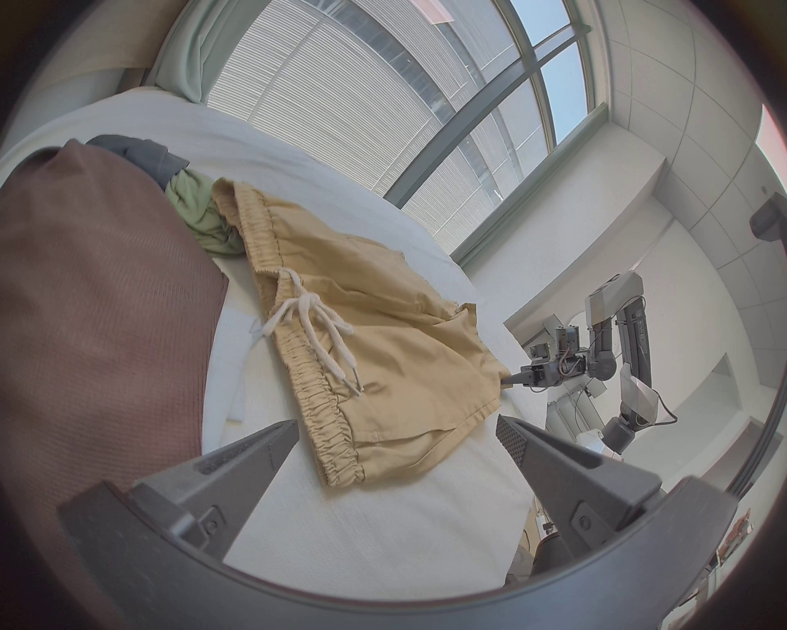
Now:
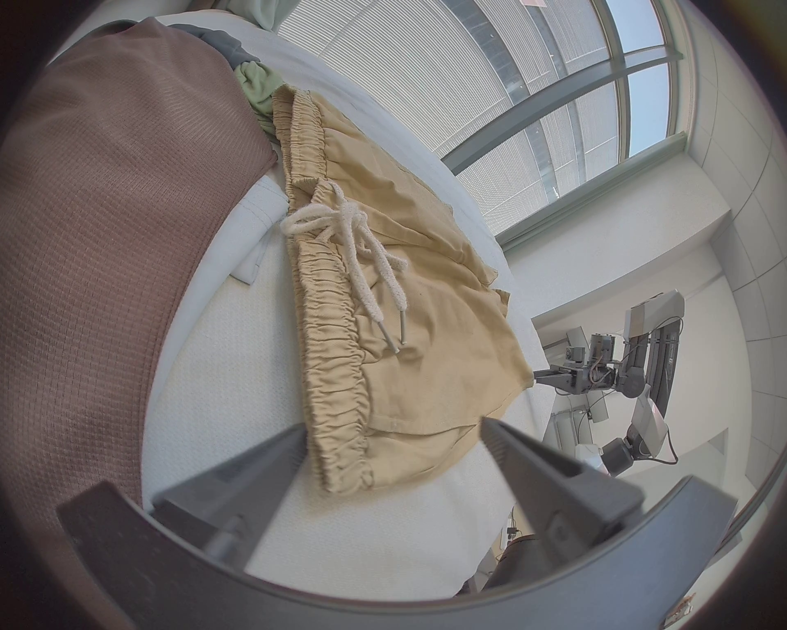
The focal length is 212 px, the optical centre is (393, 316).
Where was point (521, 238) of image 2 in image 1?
[475, 249]
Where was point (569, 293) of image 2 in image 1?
[534, 287]
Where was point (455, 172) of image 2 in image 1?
[401, 205]
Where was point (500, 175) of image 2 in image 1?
[444, 195]
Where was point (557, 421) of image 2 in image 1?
[559, 408]
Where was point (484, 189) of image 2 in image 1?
[431, 211]
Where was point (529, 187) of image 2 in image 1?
[473, 199]
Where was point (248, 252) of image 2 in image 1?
[233, 398]
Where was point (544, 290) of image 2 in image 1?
[510, 290]
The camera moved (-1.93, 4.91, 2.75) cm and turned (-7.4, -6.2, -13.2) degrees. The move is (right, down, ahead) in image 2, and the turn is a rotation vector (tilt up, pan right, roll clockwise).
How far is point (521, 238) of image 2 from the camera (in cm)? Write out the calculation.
Match in image 1: (475, 249)
Lens distortion: too large to triangulate
Depth: about 180.0 cm
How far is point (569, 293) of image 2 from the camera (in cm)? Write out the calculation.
Match in image 1: (534, 287)
Lens distortion: too large to triangulate
Depth: about 157.0 cm
